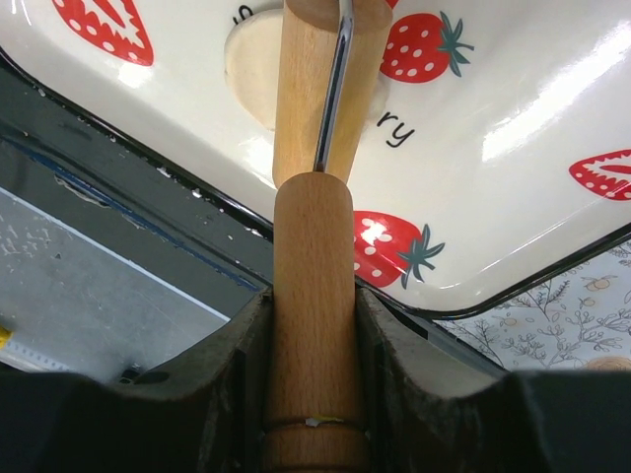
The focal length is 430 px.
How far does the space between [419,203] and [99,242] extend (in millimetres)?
271

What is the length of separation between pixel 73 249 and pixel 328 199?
1.066 ft

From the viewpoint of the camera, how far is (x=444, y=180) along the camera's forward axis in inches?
9.70

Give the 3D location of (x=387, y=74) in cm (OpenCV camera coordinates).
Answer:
(3.6, -8.0, 21.0)

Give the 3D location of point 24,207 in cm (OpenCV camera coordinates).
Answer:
(-24.4, -2.4, 35.5)

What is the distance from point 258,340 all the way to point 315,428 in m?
0.028

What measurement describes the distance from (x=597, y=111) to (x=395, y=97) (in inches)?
3.74

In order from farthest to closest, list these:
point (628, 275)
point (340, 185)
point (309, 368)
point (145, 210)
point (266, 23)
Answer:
point (145, 210)
point (628, 275)
point (266, 23)
point (340, 185)
point (309, 368)

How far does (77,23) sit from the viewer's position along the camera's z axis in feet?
0.749

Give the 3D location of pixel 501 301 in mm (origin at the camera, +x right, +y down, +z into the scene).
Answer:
(125, 43, 284)

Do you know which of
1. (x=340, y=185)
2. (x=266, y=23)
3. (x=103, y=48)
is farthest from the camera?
(x=103, y=48)

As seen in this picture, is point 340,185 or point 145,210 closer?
point 340,185

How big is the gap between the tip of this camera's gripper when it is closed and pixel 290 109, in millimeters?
76

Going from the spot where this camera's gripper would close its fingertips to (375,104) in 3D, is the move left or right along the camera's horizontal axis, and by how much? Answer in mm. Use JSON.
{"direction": "right", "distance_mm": 31}

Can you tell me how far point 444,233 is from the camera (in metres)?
0.273

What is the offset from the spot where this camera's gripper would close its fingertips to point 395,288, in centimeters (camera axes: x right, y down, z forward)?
(5.8, 1.7, 16.0)

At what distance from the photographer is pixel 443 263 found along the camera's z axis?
29.2 cm

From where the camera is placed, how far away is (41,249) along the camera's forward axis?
396 mm

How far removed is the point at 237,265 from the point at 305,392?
0.815ft

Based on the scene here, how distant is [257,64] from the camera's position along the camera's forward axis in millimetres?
220

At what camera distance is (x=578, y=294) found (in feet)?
0.940

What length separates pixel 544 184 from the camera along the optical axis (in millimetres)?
233

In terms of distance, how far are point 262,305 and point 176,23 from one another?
0.558 ft

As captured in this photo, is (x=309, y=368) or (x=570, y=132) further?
(x=570, y=132)

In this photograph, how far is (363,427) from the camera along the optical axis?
0.097 metres

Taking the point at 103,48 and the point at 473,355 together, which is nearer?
the point at 103,48

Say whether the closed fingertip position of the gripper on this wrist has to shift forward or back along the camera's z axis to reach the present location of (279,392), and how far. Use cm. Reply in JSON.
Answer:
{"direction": "back", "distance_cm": 3.9}
